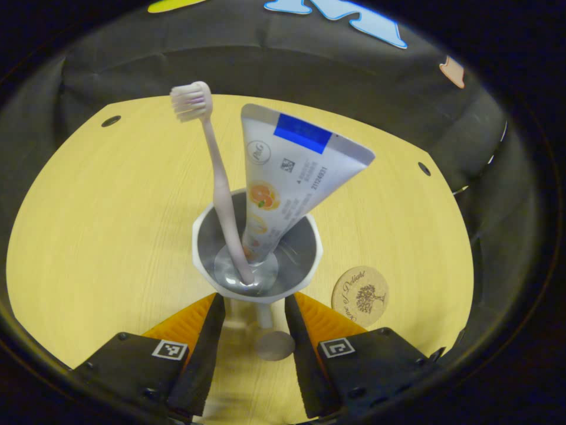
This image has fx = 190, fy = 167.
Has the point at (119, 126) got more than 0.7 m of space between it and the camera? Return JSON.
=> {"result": false}
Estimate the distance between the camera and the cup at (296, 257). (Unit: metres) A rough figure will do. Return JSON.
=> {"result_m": 0.15}
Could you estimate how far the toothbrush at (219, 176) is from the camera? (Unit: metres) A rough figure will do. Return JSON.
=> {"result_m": 0.11}
